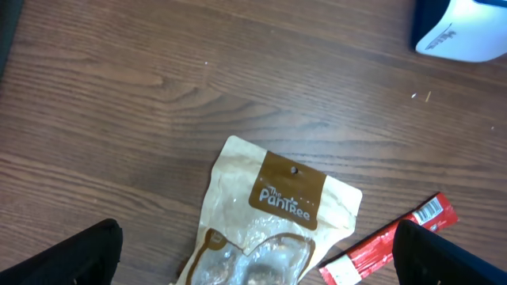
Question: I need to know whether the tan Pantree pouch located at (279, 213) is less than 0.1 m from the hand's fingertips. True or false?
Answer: False.

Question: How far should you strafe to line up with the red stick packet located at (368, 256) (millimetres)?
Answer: Something like 120 mm right.

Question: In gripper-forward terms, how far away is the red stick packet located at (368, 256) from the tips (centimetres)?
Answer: About 11.7 cm along the axis.

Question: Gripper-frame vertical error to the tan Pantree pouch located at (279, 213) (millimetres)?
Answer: Move 95 mm down.

